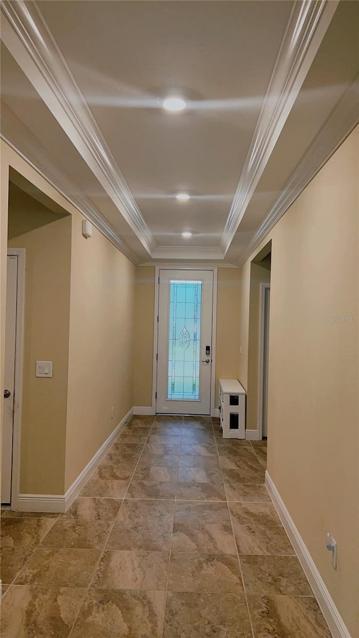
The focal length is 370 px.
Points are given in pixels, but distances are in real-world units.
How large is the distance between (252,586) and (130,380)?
3.77m

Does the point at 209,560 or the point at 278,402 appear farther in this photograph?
the point at 278,402

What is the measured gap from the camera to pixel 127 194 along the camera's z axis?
10.3ft

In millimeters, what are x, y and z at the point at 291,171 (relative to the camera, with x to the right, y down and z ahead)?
(675, -883, 2219)

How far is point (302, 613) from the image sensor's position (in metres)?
1.83

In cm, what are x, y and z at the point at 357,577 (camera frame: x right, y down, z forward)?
(70, 102, 146)

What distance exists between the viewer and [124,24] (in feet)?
4.41

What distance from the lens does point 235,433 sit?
15.4ft

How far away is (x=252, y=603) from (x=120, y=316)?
3.34 metres

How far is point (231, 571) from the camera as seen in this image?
214 centimetres

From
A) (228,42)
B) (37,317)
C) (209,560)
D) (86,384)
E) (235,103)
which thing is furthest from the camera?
(86,384)

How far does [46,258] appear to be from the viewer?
2.73 m

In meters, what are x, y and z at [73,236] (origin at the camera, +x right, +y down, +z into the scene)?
(-0.79, -0.62, 2.78)

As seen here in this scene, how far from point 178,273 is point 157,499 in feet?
11.5

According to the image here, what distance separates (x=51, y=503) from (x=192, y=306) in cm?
359

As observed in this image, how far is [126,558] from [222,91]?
8.64 feet

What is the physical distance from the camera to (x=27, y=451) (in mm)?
2746

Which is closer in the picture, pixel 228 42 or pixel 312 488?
pixel 228 42

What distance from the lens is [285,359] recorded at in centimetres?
272

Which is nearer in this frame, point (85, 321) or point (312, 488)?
point (312, 488)

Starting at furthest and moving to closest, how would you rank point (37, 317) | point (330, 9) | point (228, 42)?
point (37, 317), point (228, 42), point (330, 9)

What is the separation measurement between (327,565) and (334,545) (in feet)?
0.64

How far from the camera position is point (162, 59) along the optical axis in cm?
153
